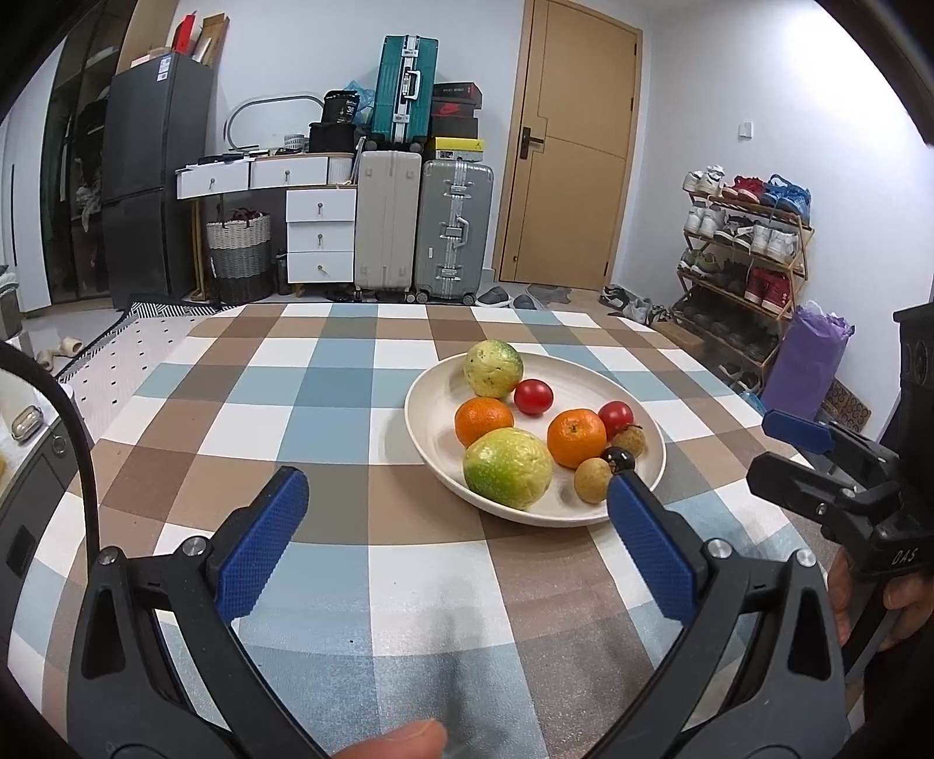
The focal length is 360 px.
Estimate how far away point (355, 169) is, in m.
1.48
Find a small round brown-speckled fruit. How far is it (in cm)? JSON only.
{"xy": [591, 478], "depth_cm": 20.3}
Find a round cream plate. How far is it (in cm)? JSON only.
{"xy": [439, 391], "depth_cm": 29.5}
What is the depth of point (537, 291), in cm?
223.0
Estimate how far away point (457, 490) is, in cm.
18.6
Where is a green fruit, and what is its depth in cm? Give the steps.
Location: (507, 467)
Opposite edges: (467, 447), (549, 484)
Apparent size = √((549 − 467)² + (484 − 447)²) = 90 px
True size ≈ 4.9 cm
Depth = focal length × true size ÷ apparent size = 360 × 4.9 ÷ 90 = 19.6 cm
